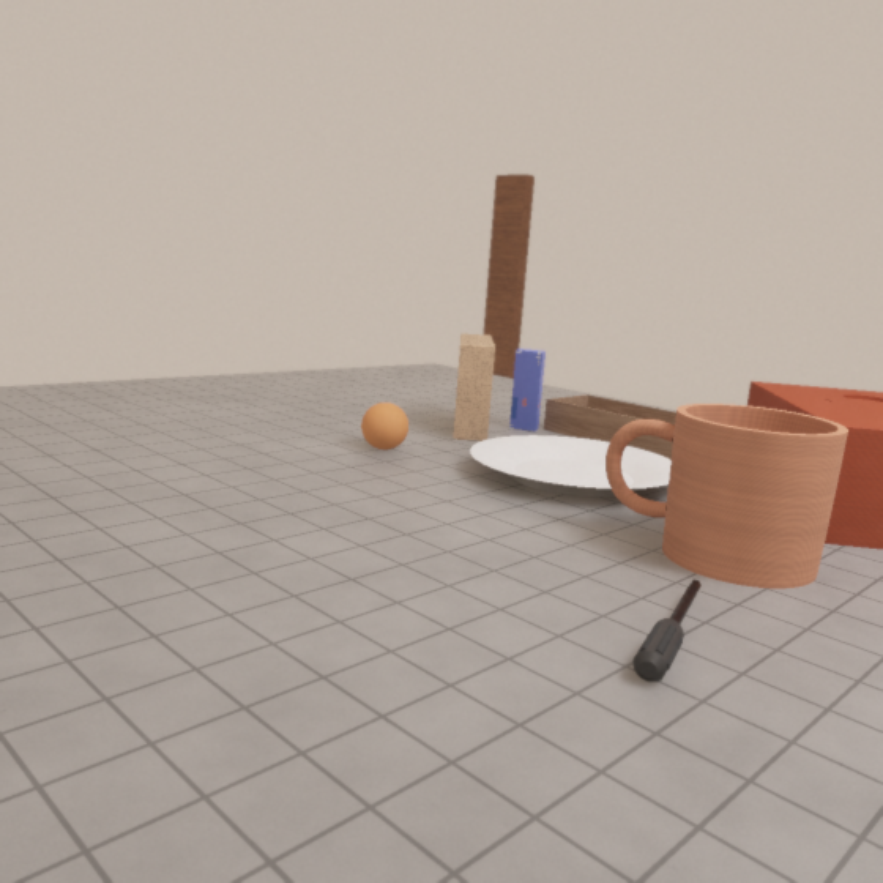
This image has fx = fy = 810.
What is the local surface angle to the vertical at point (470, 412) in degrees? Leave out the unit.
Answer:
0
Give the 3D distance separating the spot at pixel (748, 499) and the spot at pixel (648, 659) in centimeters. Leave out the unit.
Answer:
14.2
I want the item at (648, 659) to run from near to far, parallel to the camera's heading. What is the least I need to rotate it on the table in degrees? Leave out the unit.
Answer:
26
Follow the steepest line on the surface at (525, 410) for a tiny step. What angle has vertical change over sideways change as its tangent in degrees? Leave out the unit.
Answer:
90
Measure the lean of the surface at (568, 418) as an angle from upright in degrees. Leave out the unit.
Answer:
0
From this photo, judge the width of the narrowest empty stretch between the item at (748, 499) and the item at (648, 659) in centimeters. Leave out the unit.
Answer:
3.2
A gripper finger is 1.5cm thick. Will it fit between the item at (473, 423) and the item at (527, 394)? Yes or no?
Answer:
Yes.
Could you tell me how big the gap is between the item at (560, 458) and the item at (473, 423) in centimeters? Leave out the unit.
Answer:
4.7
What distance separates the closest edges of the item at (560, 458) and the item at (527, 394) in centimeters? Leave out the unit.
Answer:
9.3
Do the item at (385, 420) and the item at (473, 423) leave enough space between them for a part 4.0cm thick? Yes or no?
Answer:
Yes.
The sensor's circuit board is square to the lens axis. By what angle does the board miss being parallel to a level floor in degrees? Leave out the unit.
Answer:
77
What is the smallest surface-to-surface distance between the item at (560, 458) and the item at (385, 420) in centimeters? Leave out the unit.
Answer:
6.1
